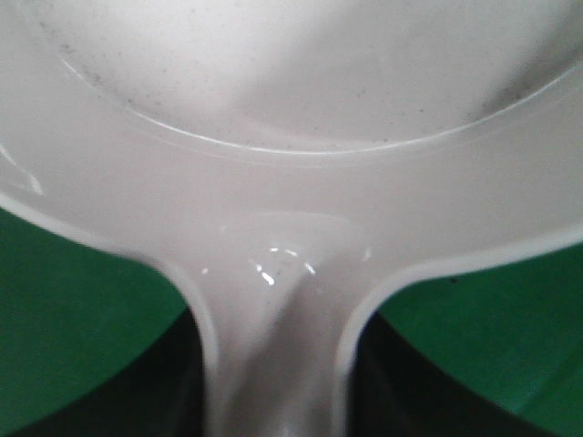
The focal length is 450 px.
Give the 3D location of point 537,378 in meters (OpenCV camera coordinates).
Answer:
(0.111, 0.077, 0.194)

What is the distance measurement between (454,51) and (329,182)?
0.165 feet

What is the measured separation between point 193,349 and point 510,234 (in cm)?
8.2

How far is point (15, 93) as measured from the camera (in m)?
0.119

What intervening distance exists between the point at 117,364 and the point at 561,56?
22.6 centimetres

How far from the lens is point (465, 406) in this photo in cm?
6.4

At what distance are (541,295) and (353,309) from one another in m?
0.127

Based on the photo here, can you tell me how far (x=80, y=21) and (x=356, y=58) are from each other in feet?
0.269

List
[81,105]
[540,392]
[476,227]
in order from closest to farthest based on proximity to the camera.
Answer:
1. [476,227]
2. [81,105]
3. [540,392]

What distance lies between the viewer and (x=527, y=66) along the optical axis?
0.396 feet

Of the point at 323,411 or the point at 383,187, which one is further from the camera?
the point at 383,187

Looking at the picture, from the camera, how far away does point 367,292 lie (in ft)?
0.299

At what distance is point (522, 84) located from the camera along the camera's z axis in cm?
12.6

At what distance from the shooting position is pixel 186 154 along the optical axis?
13.7cm

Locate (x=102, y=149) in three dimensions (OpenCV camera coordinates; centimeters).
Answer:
(-4.8, -1.4, 12.4)

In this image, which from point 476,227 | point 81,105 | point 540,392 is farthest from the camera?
point 540,392

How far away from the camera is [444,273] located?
138 millimetres

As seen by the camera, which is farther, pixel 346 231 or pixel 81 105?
pixel 81 105

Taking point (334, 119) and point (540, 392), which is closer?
point (334, 119)

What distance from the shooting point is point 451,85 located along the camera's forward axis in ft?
0.434

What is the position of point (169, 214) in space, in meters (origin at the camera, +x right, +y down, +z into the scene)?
(-0.028, 0.004, 0.116)

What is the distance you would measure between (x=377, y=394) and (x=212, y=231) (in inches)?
2.37

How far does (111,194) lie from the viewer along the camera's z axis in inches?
4.50
